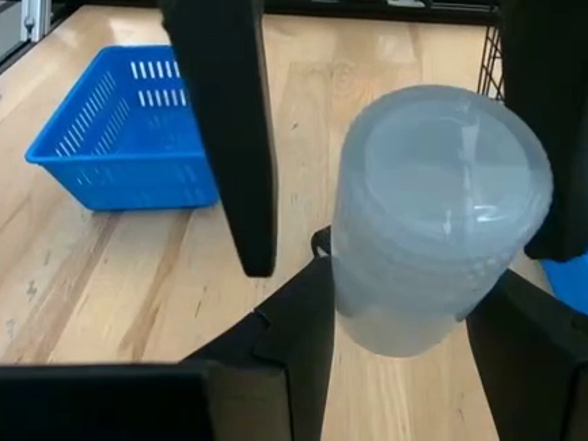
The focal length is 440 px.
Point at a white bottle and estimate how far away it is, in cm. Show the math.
Location: (444, 178)
Opposite edges: (342, 155), (498, 277)
Span in the image = sqrt((498 - 342)^2 + (277 - 155)^2) = 198 px
Real span: about 3.0 cm
Distance from the camera = focal length * real span / span in the image = 440 * 3.0 / 198 = 6.7 cm
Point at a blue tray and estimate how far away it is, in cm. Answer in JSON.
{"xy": [122, 160], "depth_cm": 26.2}
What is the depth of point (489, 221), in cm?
6.2
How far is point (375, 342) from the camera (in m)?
0.107
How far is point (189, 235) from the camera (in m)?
0.293
